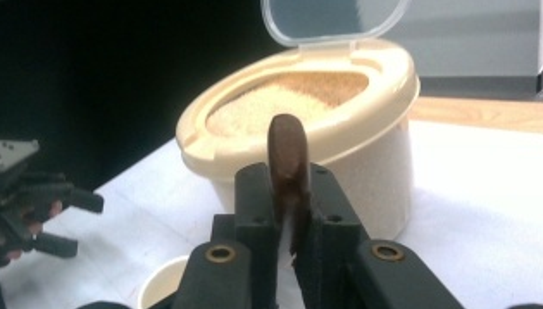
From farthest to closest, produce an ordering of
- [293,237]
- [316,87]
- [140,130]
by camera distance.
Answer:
[140,130] → [316,87] → [293,237]

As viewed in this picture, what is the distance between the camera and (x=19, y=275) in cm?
46.9

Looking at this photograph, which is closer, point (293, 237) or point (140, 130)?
point (293, 237)

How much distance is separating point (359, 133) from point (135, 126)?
1.159 metres

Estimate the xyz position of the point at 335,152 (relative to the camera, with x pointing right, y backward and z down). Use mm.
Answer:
(39, -239, -1)

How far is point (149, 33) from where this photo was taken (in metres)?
1.259

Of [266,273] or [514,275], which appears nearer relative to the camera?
[266,273]

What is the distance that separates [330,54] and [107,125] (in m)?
1.044

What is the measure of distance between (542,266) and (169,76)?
125.0 centimetres

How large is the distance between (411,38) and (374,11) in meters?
1.738

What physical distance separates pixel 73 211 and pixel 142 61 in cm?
80.3

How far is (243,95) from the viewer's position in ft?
1.217

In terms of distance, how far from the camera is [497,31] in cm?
164.8

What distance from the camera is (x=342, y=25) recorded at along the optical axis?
13.21 inches

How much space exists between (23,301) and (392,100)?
46.5 centimetres

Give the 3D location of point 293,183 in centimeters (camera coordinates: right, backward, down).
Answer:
(0.5, -8.4, 0.7)

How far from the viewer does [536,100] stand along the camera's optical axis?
1.609 metres

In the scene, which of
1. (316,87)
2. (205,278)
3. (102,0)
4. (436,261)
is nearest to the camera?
(205,278)

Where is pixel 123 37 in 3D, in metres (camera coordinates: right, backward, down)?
(-0.481, -1.200, -0.379)

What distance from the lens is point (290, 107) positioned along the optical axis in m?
0.341

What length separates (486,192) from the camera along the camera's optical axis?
0.353 metres

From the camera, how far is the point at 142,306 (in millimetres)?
268

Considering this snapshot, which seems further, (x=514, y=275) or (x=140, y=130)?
(x=140, y=130)
